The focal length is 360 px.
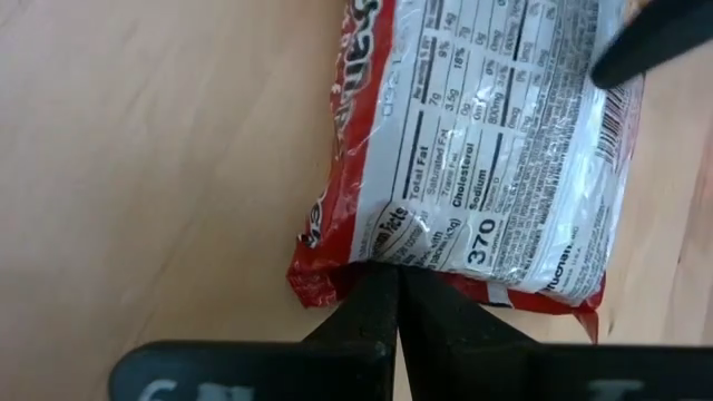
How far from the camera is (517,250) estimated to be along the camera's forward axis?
0.329 feet

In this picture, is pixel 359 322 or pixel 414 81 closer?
pixel 359 322

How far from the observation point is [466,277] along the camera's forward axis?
0.104 metres

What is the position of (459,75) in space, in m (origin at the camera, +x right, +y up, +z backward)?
(0.025, 0.032, -0.090)

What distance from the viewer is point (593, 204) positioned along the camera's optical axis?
0.103 meters

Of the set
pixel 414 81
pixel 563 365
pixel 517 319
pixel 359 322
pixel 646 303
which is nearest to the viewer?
pixel 563 365

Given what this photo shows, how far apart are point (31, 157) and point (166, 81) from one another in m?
0.030

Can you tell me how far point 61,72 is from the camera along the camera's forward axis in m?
0.073

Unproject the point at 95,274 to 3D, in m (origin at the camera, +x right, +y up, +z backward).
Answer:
(-0.056, -0.015, -0.076)

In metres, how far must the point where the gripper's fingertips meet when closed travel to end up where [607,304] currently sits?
0.122

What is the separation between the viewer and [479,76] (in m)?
0.092

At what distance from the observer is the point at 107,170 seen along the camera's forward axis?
0.077 meters

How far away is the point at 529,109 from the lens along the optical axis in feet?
0.312

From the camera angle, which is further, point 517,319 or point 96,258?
point 517,319

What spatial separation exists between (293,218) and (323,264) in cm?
1.5

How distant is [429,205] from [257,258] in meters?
0.046

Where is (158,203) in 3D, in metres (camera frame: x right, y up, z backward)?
(-0.045, 0.000, -0.081)

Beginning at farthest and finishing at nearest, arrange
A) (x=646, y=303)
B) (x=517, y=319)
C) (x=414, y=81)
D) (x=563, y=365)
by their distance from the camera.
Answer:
(x=646, y=303)
(x=517, y=319)
(x=414, y=81)
(x=563, y=365)

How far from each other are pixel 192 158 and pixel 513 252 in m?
0.087

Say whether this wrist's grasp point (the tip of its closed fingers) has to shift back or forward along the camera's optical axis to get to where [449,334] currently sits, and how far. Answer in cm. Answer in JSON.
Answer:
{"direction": "back", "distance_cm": 4.9}

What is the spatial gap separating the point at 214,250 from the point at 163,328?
0.067ft

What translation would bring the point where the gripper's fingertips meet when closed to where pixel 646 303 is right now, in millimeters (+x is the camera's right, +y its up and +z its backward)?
(136, -31, -72)

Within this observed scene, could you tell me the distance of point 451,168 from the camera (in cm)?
9.3

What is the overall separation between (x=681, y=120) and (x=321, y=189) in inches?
8.47

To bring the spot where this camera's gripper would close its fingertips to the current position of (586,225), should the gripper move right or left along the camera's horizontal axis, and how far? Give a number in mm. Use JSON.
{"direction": "right", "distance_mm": 55}

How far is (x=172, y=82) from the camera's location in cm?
8.2
